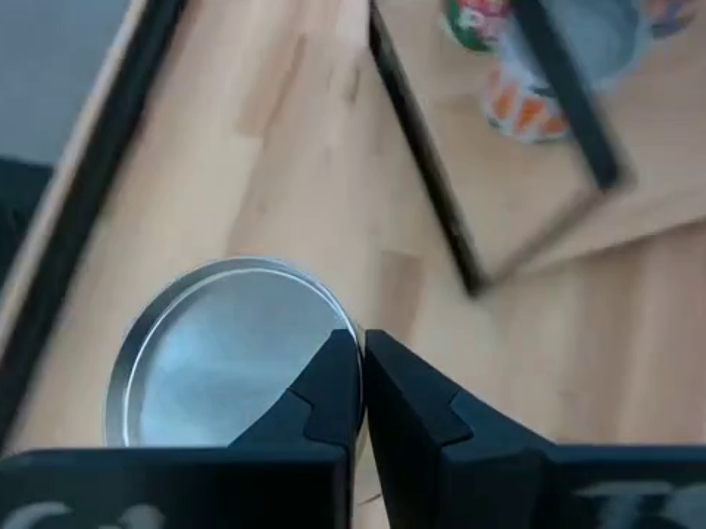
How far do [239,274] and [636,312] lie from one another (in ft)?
0.879

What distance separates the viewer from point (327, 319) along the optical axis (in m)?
0.117

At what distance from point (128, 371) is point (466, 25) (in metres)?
0.257

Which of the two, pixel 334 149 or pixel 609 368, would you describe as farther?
pixel 334 149

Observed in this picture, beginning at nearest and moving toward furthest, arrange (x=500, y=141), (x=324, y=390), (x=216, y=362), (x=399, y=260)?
(x=324, y=390)
(x=216, y=362)
(x=500, y=141)
(x=399, y=260)

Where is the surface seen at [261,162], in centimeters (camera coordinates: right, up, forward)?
(-6.5, 7.2, 33.0)

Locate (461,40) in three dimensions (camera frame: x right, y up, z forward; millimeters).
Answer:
(64, 135, 292)

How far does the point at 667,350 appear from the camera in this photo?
0.294m

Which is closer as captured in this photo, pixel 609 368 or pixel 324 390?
pixel 324 390

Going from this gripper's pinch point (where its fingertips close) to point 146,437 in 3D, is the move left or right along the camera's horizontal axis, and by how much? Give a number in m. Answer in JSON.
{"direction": "left", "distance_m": 0.055}

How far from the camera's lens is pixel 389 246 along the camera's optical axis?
31.3 cm

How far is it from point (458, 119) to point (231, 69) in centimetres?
17.6

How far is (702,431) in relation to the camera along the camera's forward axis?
0.283 meters

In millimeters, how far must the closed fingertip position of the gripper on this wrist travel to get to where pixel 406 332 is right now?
193

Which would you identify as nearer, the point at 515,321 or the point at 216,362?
the point at 216,362

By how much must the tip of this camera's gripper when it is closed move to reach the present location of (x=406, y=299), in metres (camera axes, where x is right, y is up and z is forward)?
(0.032, -0.002, 0.194)

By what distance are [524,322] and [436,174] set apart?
10.6cm

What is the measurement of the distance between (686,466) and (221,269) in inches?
4.23

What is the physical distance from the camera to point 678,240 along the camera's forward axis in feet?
1.022

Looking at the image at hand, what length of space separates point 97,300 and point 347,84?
231 millimetres

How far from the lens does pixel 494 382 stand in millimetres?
290

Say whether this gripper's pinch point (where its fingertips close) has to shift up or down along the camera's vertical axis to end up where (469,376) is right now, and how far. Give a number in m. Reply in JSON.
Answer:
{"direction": "down", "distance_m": 0.047}

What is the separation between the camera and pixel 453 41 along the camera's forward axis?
0.972 feet

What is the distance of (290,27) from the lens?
14.10 inches

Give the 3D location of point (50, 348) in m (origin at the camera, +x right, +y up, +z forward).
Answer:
(-0.201, -0.056, 0.299)

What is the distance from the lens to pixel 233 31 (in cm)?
35.8

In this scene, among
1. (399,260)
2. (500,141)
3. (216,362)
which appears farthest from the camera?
(399,260)
